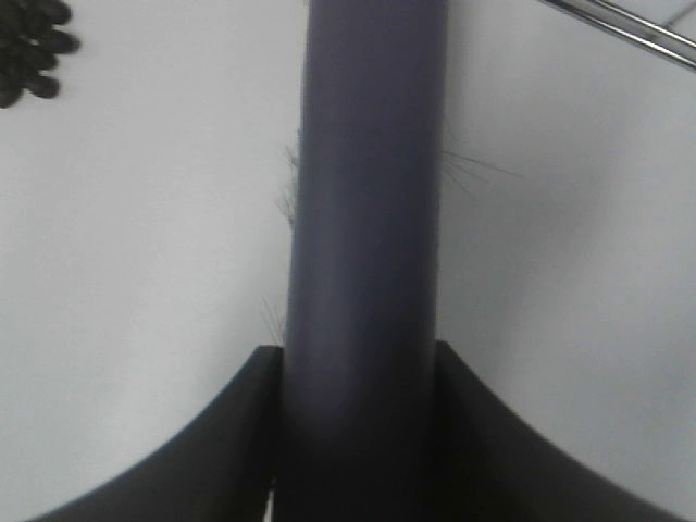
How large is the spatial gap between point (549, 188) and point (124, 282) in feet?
0.459

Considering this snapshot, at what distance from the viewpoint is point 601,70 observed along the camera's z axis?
0.180 m

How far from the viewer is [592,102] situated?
180 millimetres

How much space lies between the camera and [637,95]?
7.12 inches

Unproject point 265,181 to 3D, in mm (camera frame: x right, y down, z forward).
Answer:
(-26, -20, 174)

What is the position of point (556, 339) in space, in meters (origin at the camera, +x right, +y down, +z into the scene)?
(0.069, 0.032, 0.181)

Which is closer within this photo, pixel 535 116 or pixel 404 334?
pixel 404 334

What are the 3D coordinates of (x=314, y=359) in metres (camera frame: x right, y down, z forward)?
(-0.006, 0.021, 0.095)

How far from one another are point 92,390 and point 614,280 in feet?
0.565

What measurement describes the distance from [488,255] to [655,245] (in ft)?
0.184

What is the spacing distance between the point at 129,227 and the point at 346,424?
0.110 m

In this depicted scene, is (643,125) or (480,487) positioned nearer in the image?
(480,487)

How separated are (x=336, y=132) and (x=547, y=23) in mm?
115

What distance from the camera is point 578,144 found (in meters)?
0.180

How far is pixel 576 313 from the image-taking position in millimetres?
181

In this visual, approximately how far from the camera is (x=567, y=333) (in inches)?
7.13

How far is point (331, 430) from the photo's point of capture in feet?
0.305

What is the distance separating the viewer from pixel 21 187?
6.66 inches

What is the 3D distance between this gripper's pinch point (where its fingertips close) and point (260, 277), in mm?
64

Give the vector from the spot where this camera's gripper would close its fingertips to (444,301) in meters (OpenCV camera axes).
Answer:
(0.031, -0.012, 0.058)

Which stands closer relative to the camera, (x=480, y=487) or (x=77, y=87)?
(x=480, y=487)

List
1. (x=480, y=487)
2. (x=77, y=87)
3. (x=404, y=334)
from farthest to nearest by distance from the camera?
1. (x=77, y=87)
2. (x=404, y=334)
3. (x=480, y=487)

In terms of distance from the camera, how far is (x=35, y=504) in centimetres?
17.2

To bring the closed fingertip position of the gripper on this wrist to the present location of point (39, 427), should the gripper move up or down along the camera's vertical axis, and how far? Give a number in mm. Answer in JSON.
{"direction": "down", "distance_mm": 27}

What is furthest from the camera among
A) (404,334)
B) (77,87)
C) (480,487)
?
(77,87)

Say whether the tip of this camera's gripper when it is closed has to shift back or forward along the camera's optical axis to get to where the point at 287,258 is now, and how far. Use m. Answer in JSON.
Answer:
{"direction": "forward", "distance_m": 0.054}

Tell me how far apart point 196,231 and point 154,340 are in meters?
0.037
